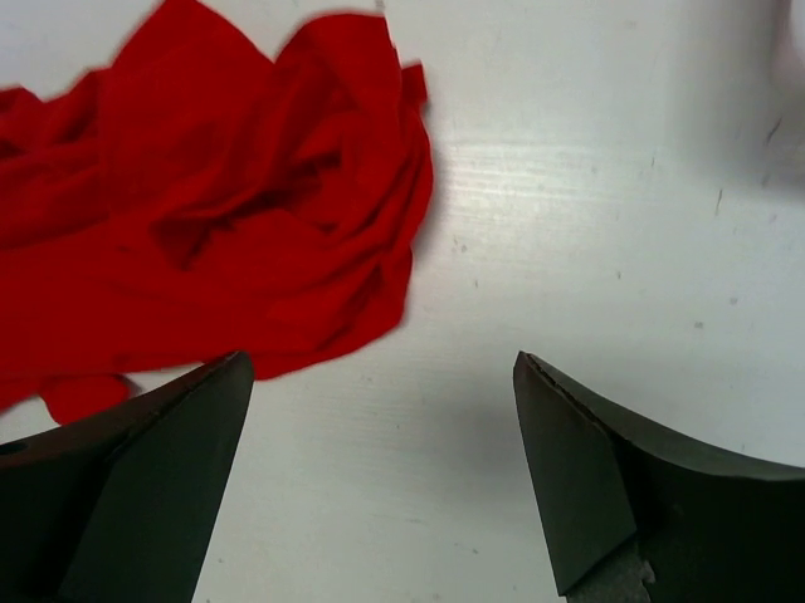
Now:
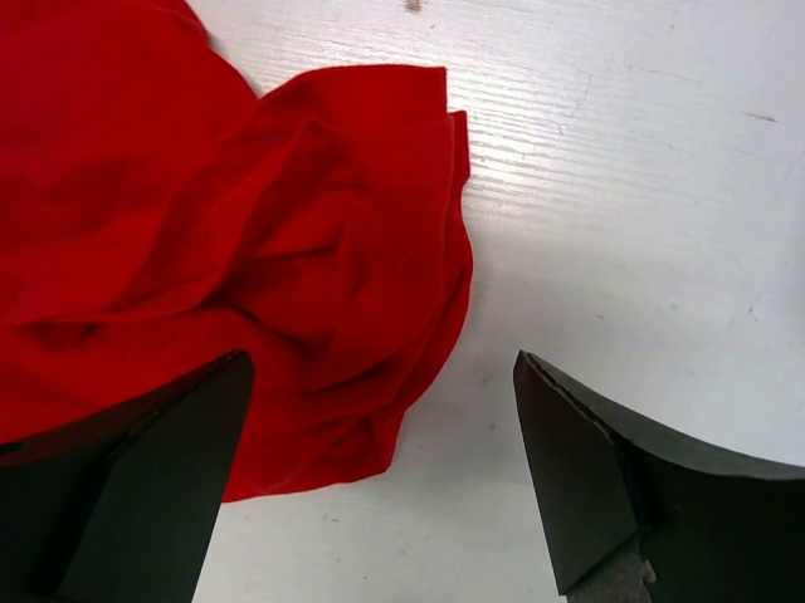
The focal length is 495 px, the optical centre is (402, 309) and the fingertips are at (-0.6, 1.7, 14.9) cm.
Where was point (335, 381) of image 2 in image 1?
[347, 233]
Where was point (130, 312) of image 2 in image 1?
[216, 207]
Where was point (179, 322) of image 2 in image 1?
[248, 223]
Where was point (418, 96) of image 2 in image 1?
[371, 35]
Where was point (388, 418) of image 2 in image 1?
[392, 271]
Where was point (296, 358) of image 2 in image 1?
[322, 237]
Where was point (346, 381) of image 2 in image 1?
[354, 233]
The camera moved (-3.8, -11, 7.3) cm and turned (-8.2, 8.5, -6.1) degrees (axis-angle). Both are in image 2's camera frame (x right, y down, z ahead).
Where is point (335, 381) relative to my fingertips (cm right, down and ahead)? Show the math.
Match in image 1: (347, 233)
Lens distortion: small
With the camera's turn undone = (347, 233) rotated by (8.2, -8.5, 6.1) degrees = (281, 145)
Shift in y = 145 - 381 = -236 px
Pixels from centre = 145 - 309 = -164 px
Depth = (focal length * move down - pixels from centre * move ahead) / shift = (495 * (-11) - (-164) * 7.3) / (-236) = (-5445 - (-1197.2)) / (-236) = -4247.8 / (-236) = 18.0 cm
Right of the camera = (x - centre x) * depth / focal length = (335 - 402) * 18.0 / 495 = -2.4 cm
Down from the camera = (y - centre y) * depth / focal length = (381 - 309) * 18.0 / 495 = 2.6 cm
From the fingertips = (right, down, depth) - fingertips = (-2.4, 2.6, 18.0) - (-0.6, 1.7, 14.9) = (-1.8, 0.9, 3.1) cm
Between the fingers? no
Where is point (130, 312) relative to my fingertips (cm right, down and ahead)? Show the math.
Match in image 1: (216, 207)
Lens distortion: small
With the camera's turn undone = (216, 207) rotated by (8.2, -8.5, 6.1) degrees = (133, 94)
Shift in y = 94 - 312 = -218 px
Pixels from centre = 94 - 309 = -215 px
Depth = (focal length * move down - pixels from centre * move ahead) / shift = (495 * (-11) - (-215) * 7.3) / (-218) = (-5445 - (-1569.5)) / (-218) = -3875.5 / (-218) = 17.8 cm
Right of the camera = (x - centre x) * depth / focal length = (130 - 402) * 17.8 / 495 = -9.8 cm
Down from the camera = (y - centre y) * depth / focal length = (312 - 309) * 17.8 / 495 = 0.1 cm
From the fingertips = (right, down, depth) - fingertips = (-9.8, 0.1, 17.8) - (-0.6, 1.7, 14.9) = (-9.2, -1.6, 2.9) cm
Between the fingers? no
